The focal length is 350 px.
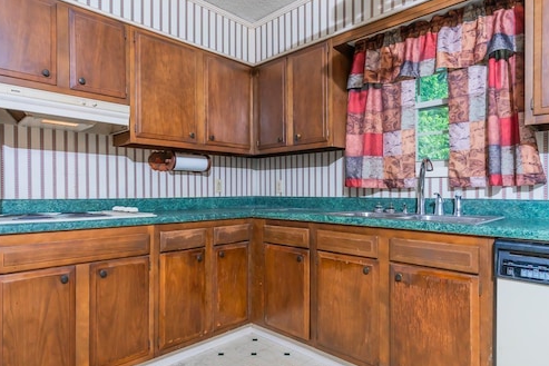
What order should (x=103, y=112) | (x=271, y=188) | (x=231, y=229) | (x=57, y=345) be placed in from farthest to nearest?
(x=271, y=188) → (x=231, y=229) → (x=103, y=112) → (x=57, y=345)

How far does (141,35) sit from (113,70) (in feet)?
1.16

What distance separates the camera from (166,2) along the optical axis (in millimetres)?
2883

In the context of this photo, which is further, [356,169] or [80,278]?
[356,169]

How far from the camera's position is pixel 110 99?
2268 millimetres

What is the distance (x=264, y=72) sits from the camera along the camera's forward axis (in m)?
3.14

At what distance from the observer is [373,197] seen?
2.69 m

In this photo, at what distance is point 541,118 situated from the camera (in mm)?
1772

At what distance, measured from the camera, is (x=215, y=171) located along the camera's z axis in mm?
3293

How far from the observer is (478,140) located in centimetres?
215

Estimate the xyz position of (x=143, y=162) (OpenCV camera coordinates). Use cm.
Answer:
(-106, -16, 277)

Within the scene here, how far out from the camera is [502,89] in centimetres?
205

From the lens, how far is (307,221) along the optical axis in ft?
7.76

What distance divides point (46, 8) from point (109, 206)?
1291 mm

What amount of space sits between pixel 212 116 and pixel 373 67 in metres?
1.29

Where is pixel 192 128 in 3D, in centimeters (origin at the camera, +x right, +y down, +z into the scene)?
(-65, -42, 274)

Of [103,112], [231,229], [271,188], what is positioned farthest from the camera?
[271,188]

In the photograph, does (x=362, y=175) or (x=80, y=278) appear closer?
(x=80, y=278)

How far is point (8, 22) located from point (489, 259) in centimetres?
273

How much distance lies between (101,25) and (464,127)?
7.76 ft

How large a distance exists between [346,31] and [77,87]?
185 cm

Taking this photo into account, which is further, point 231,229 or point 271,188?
point 271,188

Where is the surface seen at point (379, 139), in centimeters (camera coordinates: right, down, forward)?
(76, -31, 260)
